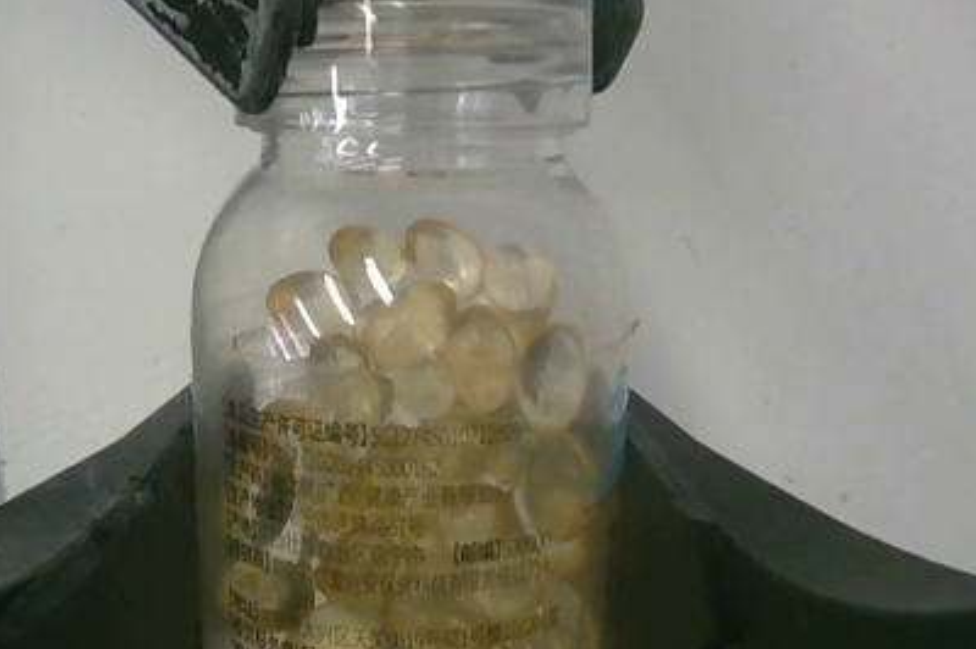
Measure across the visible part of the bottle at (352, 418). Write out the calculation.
Physical size ≈ 4.7 cm
Edge pixels: (196, 418), (623, 418)
Apparent size = 623 - 196 = 427 px
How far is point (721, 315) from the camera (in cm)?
32.4
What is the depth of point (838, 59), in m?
0.354
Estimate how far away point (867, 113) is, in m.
0.343
